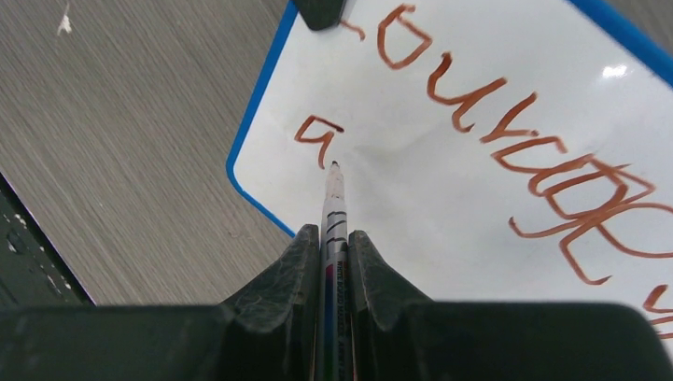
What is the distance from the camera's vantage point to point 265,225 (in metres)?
0.298

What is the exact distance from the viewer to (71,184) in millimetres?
294

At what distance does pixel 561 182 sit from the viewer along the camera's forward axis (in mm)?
158

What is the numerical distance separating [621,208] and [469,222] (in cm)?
6.2

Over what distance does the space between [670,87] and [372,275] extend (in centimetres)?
11.3

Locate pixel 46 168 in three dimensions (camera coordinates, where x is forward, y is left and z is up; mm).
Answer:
(292, 210, 16)

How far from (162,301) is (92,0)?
0.221 metres

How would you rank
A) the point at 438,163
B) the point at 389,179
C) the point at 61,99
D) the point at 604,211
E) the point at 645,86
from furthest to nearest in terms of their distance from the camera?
the point at 61,99 > the point at 389,179 > the point at 438,163 > the point at 604,211 > the point at 645,86

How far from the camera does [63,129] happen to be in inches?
11.44

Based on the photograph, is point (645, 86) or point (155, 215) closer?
point (645, 86)

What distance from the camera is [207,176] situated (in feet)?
0.968

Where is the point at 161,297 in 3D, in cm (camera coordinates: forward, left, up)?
(30.1, 13.0, -8.0)

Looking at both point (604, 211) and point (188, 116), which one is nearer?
point (604, 211)

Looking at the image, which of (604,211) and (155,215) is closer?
(604,211)

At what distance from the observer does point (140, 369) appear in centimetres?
3.1

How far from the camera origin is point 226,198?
296 millimetres

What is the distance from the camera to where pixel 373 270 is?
3.96 inches

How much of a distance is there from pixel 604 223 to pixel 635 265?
0.024 m

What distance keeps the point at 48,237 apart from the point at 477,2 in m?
0.321

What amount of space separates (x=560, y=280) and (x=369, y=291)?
14.1 centimetres

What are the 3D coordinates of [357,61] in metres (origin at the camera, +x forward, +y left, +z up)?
(0.171, -0.009, 0.055)

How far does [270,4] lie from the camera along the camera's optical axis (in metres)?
0.286

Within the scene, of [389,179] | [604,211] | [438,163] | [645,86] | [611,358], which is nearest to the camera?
[611,358]
